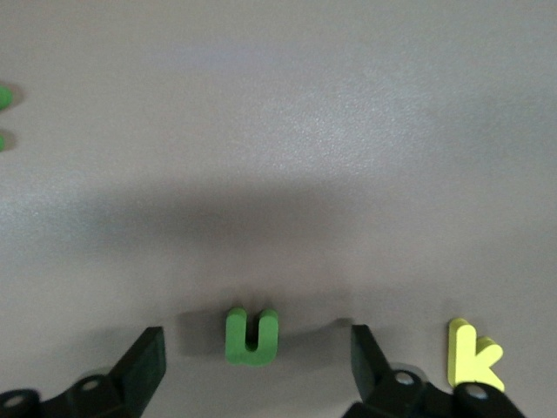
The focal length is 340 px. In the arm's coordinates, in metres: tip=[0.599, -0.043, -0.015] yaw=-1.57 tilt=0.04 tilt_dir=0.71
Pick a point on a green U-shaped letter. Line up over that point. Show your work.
Green U-shaped letter: at (252, 356)
Spot straight below the gripper: (258, 333)
Offset right in the picture ≈ -0.001 m
Offset up in the picture ≈ -0.003 m
Picture right, in the arm's axes = (cos(yaw), sin(yaw)) = (cos(-1.57), sin(-1.57)) = (0.001, -1.000)
Picture up, in the arm's axes = (-sin(yaw), cos(yaw)) = (1.000, 0.001)
Move = offset right · picture right + offset up · picture up = -0.001 · (0.001, -1.000) + (-0.003) · (1.000, 0.001) = (-0.003, 0.001) m
New position = tip + move = (0.599, -0.043) + (-0.003, 0.001) = (0.596, -0.042) m
Distance to move = √((-0.003)² + 0.001²) = 0.003 m
Lined up before moving (within 0.02 m)? 0.003 < 0.02, so yes
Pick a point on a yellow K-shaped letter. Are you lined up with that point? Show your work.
Yellow K-shaped letter: at (473, 355)
Spot straight below the gripper: (258, 333)
Offset right in the picture ≈ 0.096 m
Offset up in the picture ≈ -0.004 m
Picture right, in the arm's axes = (cos(yaw), sin(yaw)) = (cos(-1.57), sin(-1.57)) = (0.001, -1.000)
Picture up, in the arm's axes = (-sin(yaw), cos(yaw)) = (1.000, 0.001)
Move = offset right · picture right + offset up · picture up = 0.096 · (0.001, -1.000) + (-0.004) · (1.000, 0.001) = (-0.004, -0.096) m
New position = tip + move = (0.599, -0.043) + (-0.004, -0.096) = (0.595, -0.139) m
Distance to move = √((-0.004)² + (-0.096)²) = 0.096 m
Lined up (within 0.02 m)? 0.096 ≥ 0.02, so no
